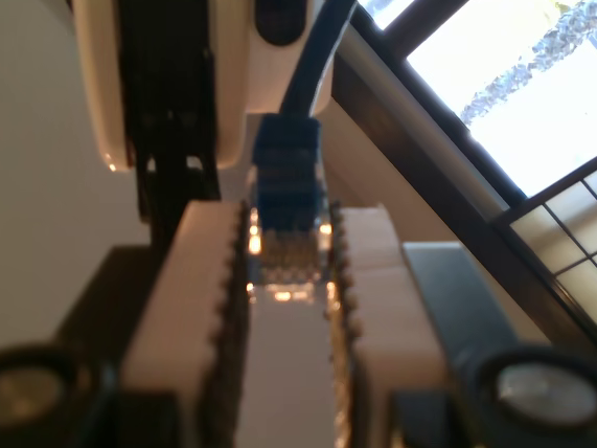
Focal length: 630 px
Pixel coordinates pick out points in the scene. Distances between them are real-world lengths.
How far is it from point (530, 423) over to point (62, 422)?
Roughly 5.2 centimetres
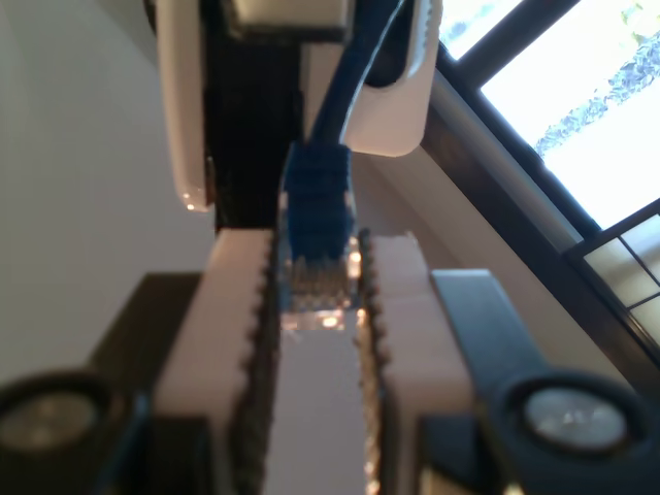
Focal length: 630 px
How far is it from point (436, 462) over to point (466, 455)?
Roughly 0.4 centimetres
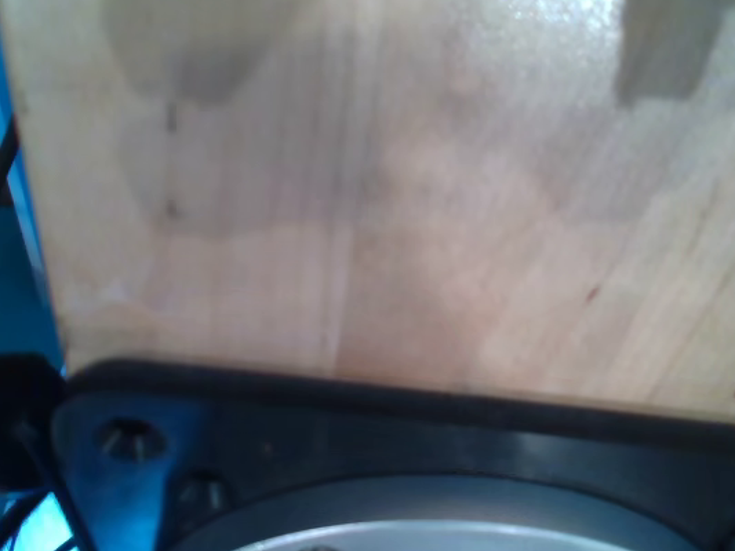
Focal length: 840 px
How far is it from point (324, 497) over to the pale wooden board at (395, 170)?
Roughly 5.8 centimetres
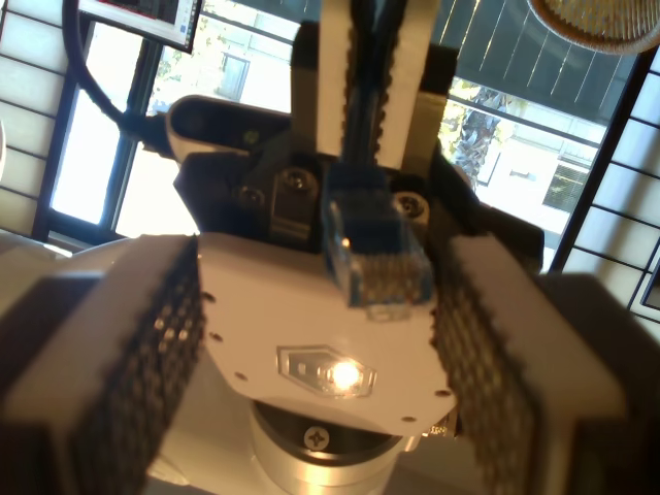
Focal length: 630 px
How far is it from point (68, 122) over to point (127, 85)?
Roughly 40.6 centimetres
